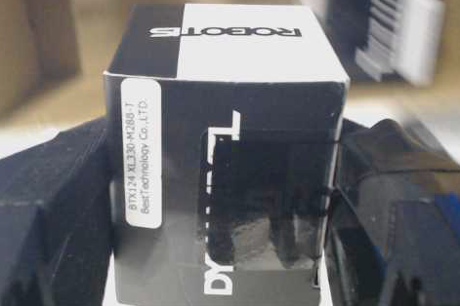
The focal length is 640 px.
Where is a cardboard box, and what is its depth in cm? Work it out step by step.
Pixel: (227, 93)
Edges: (111, 155), (335, 157)
Size in pixels = sqrt((335 - 111)^2 + (157 - 155)^2) = 224 px
Real size: about 4.3 cm
Distance = focal length * real size / size in pixels = 640 * 4.3 / 224 = 12.3 cm
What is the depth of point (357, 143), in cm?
11.8
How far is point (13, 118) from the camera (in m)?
0.285
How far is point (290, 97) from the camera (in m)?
0.116
